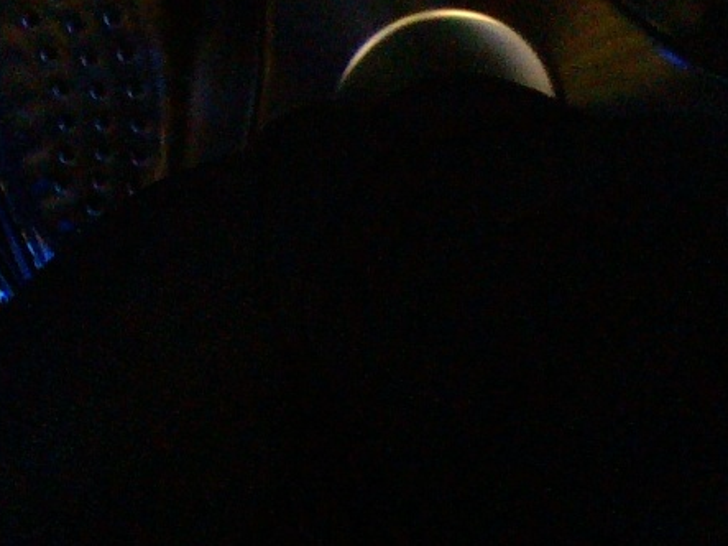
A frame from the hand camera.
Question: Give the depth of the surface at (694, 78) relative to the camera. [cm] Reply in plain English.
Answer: Relative to the camera, the surface at (694, 78) sits at a depth of 30.0 centimetres.

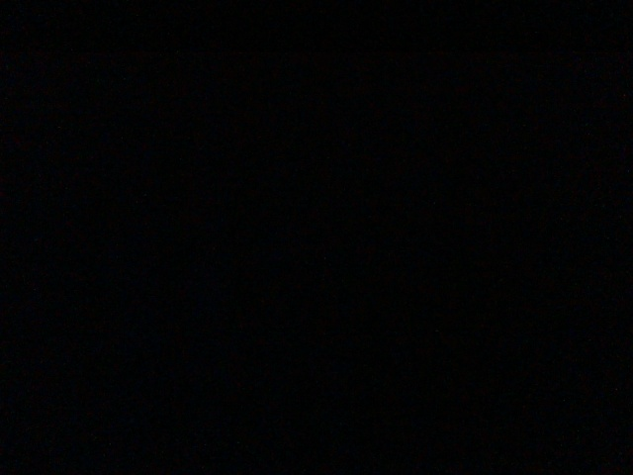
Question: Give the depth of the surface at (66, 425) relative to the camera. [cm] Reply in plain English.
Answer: Relative to the camera, the surface at (66, 425) sits at a depth of 3.1 centimetres.

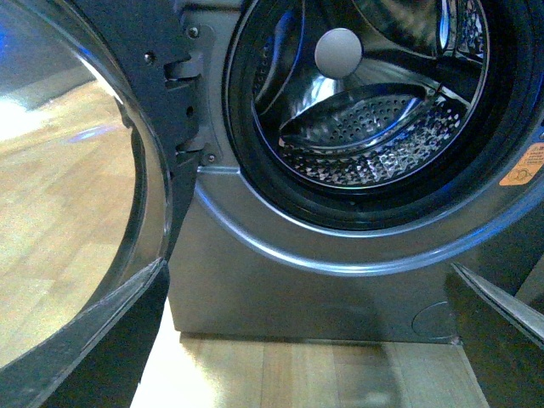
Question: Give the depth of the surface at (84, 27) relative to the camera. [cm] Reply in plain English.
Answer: Relative to the camera, the surface at (84, 27) sits at a depth of 22.7 centimetres.

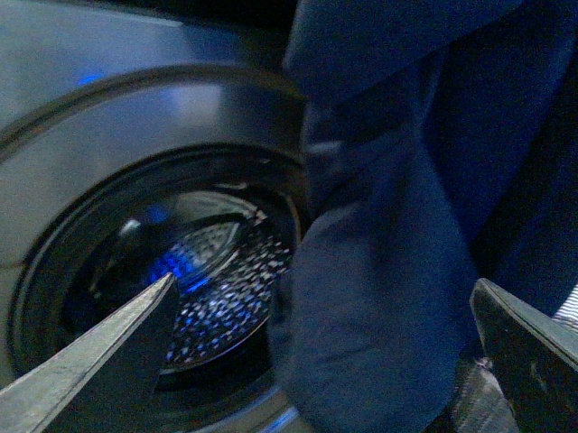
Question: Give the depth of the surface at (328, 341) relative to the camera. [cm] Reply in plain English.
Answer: Relative to the camera, the surface at (328, 341) sits at a depth of 25.2 centimetres.

